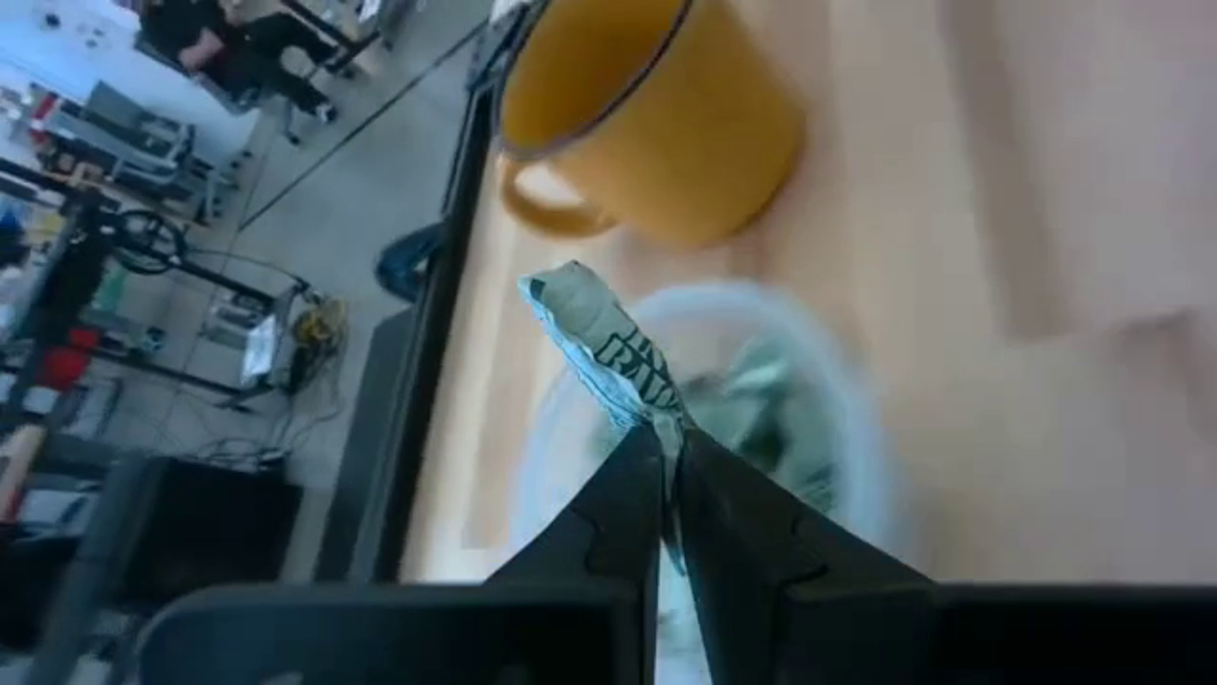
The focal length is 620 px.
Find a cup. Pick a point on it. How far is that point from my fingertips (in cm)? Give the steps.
Where the fingertips would meet: pixel (671, 456), depth ≈ 11.0 cm
Cup: pixel (649, 105), depth ≈ 21.3 cm
Ahead = object depth - fingertip depth = 21.3 - 11.0 = 10.3 cm
Right of the fingertips ≈ 0.2 cm
Down from the fingertips ≈ -10.3 cm
Total distance = √(ahead² + right² + down²) = √(10.3² + 0.2² + (-10.3)²) = 14.6 cm
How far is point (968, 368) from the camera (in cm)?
19.4
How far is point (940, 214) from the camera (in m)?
0.218
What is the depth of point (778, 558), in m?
0.062
